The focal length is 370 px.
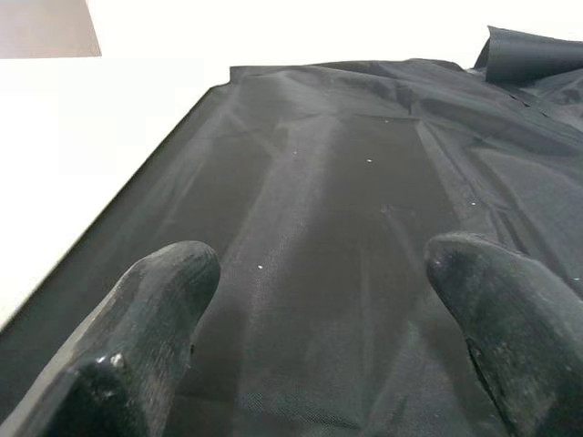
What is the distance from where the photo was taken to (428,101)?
0.358 meters

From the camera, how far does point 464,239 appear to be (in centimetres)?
8.8

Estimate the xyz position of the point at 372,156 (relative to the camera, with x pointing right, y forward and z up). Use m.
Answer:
(0.060, 0.273, 0.042)

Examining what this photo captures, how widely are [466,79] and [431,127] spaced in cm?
15.5

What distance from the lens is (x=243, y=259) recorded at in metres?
0.175

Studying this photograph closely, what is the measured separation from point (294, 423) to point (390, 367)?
39 millimetres

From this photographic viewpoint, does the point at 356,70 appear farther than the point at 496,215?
Yes

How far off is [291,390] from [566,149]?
0.936 ft

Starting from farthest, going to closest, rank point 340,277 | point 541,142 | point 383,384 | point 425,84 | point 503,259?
point 425,84 → point 541,142 → point 340,277 → point 383,384 → point 503,259

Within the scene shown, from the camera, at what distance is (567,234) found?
0.201 m

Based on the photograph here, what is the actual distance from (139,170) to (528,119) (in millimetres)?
328

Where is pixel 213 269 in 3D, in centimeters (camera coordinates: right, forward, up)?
(-2.0, 9.7, -1.5)

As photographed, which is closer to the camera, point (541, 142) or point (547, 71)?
point (541, 142)

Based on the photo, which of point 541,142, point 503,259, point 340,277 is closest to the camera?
point 503,259

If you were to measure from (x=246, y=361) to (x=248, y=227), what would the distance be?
7.9 cm

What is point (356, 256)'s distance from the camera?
0.182 meters

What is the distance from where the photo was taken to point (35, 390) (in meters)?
0.056

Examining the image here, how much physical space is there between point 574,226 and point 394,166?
11.1cm

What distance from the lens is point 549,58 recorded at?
40.4 centimetres

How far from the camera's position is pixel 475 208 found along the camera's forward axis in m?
0.223

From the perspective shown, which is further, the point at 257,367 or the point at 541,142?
the point at 541,142

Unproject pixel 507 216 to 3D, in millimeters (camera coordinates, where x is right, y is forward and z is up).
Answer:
(129, 216, -2)

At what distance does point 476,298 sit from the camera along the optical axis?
3.06 inches
